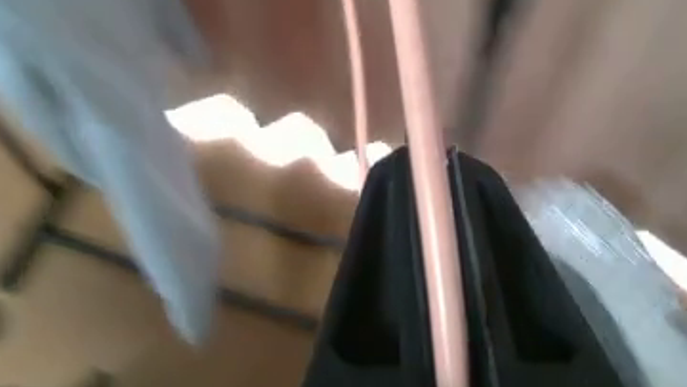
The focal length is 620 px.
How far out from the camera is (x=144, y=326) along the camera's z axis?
3.608 ft

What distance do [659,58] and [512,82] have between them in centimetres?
20.4

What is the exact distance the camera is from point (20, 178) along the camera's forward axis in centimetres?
121.3

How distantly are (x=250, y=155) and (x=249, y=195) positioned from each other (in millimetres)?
83

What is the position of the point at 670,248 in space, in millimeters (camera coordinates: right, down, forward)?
(639, 108, 1167)

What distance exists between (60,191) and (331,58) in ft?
1.94

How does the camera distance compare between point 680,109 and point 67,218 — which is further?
point 67,218

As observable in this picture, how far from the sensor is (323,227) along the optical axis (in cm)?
114.8

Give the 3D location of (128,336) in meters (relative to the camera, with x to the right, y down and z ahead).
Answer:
(-0.368, 0.248, 1.095)

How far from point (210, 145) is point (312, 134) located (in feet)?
0.64

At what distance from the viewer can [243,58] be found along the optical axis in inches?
40.89

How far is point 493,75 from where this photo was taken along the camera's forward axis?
35.42 inches

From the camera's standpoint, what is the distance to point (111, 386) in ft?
3.48

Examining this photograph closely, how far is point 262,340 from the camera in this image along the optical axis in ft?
3.54

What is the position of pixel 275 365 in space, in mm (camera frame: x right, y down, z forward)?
(-113, 292, 1063)

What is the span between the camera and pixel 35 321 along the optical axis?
3.641ft

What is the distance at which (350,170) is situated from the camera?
3.966 ft

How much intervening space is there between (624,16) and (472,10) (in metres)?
0.19

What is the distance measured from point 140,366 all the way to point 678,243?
1.00m
